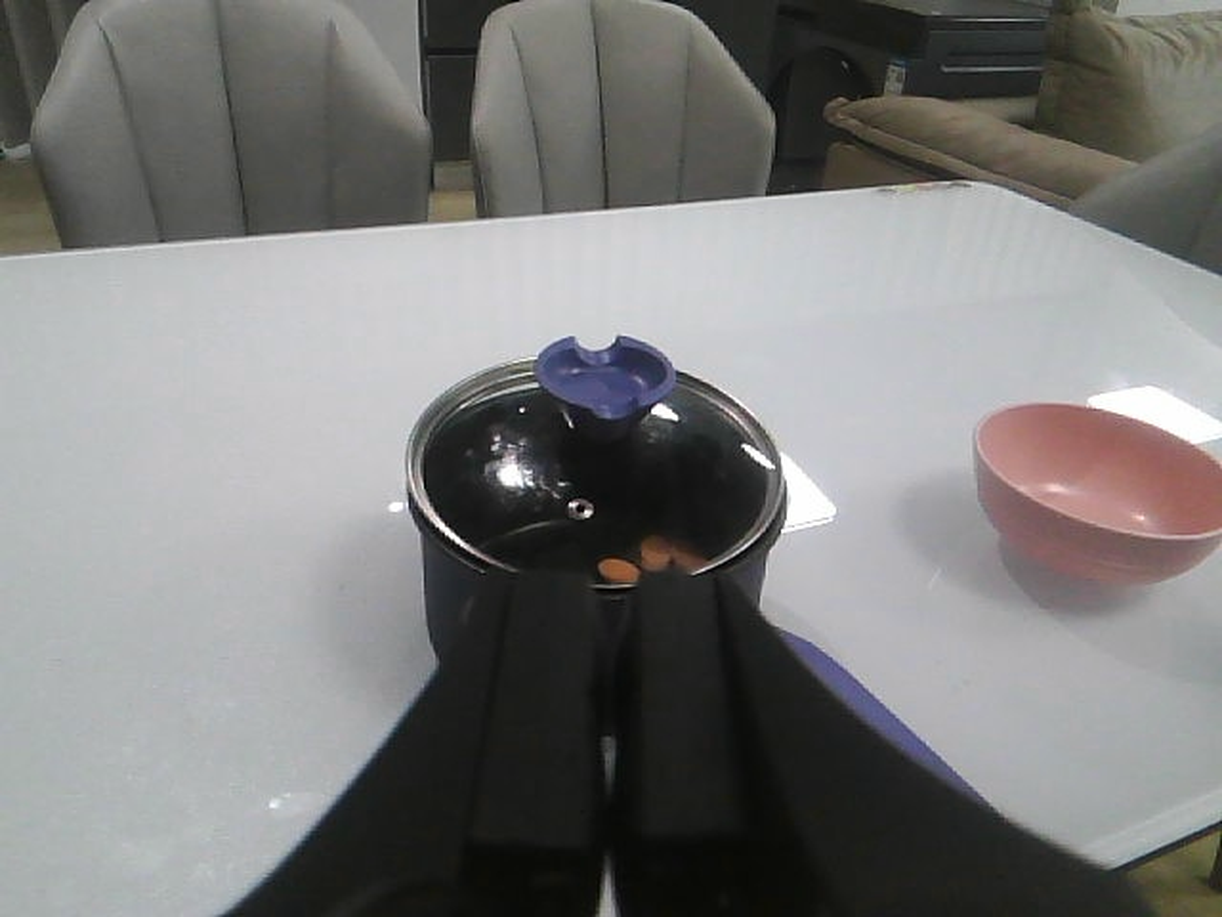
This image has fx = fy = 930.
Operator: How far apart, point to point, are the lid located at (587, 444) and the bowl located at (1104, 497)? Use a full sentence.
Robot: The actual distance between the lid located at (587, 444) and the bowl located at (1104, 497) is close to 13 in.
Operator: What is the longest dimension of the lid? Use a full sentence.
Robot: Measured end to end, the lid is approximately 7 in.
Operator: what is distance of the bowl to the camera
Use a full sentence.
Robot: The depth at the bowl is 22 in.
